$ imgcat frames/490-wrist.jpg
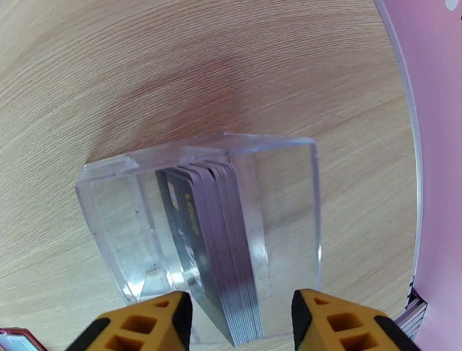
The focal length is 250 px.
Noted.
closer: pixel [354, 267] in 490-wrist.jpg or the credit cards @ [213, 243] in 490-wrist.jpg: the credit cards @ [213, 243] in 490-wrist.jpg
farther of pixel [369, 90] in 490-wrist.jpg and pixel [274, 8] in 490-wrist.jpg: pixel [369, 90] in 490-wrist.jpg
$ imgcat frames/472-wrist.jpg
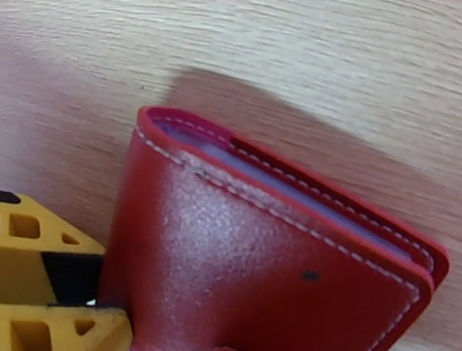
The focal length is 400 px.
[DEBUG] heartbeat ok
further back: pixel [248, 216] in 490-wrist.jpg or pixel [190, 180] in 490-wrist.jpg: pixel [248, 216] in 490-wrist.jpg
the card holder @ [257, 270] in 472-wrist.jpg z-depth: 7.6 cm
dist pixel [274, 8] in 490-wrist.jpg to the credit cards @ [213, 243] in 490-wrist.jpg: 14.4 cm
